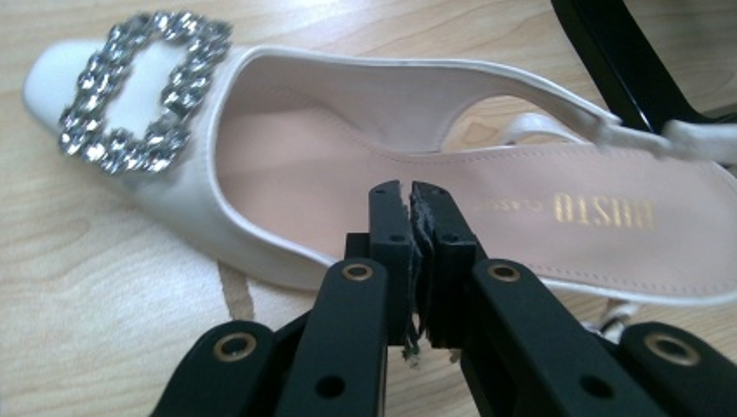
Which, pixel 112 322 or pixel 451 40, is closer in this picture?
pixel 112 322

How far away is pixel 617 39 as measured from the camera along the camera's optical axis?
21.8 cm

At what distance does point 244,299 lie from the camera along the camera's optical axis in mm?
140

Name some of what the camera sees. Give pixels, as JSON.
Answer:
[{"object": "pale slingback shoe", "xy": [365, 165]}, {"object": "sparkling square buckle", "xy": [139, 91]}]

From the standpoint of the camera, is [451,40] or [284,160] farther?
[451,40]

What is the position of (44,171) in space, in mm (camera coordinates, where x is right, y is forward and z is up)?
(-121, 140, 14)

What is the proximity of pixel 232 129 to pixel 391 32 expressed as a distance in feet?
0.328

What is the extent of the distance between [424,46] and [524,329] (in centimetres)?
17.5

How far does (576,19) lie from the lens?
22.2 cm

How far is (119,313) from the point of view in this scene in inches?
5.12

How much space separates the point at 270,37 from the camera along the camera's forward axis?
18.1cm

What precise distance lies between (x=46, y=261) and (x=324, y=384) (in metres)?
0.133

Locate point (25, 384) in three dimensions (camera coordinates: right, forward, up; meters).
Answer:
(-0.108, 0.119, -0.056)

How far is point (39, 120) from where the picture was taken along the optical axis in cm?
13.9

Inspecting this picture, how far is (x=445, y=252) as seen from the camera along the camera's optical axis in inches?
3.12

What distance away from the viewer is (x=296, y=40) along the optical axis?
0.183 m

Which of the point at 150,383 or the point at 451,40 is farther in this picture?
the point at 451,40
